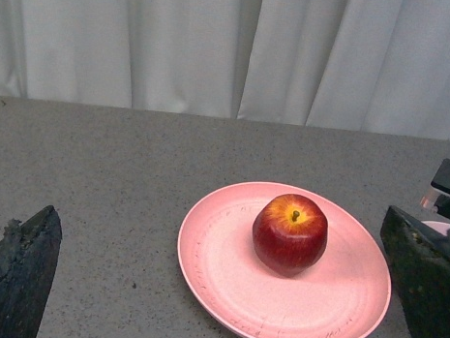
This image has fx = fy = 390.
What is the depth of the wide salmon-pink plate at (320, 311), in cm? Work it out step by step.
Physical span ≈ 22.2 cm
Edge pixels: (185, 218), (382, 317)
Span in the image = √((382 - 185)² + (317 - 218)²) = 220 px
Depth = focal length × physical span / span in the image = 390 × 22.2 / 220 = 39.4 cm
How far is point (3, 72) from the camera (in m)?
0.735
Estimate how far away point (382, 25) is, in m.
0.598
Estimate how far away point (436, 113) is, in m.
0.680
